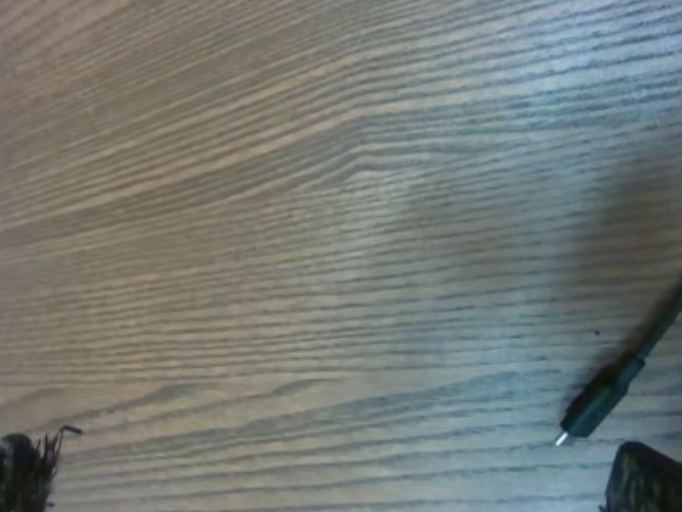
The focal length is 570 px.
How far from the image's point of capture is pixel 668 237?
18.0 centimetres

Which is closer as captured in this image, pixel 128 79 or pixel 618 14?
pixel 618 14

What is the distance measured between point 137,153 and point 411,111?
0.135m

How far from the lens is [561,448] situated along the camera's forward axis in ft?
0.669

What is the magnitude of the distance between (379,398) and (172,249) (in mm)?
118

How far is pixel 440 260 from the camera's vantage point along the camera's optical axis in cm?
21.2

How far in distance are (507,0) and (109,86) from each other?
183mm

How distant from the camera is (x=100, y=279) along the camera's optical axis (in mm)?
290

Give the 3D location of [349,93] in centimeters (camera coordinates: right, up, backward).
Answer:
(0.3, 6.2, -21.7)

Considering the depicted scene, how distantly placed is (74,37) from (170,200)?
0.310 ft

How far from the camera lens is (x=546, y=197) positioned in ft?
0.635

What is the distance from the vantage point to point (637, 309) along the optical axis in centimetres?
18.7

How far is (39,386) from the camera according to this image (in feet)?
1.066

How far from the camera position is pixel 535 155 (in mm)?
193

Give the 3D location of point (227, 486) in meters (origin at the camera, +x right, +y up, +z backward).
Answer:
(-0.055, -0.112, -0.275)

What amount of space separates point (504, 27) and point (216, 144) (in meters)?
0.126

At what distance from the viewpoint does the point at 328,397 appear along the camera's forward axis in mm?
242

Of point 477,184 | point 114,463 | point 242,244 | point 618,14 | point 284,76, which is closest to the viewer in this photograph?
point 618,14

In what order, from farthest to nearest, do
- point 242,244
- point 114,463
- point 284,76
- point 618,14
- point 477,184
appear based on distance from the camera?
point 114,463 > point 242,244 > point 284,76 > point 477,184 > point 618,14

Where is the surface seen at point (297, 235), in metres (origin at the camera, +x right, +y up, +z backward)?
(-0.018, 0.008, -0.237)

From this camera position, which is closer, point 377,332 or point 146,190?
point 377,332

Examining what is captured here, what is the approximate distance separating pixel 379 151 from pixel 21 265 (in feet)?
0.725
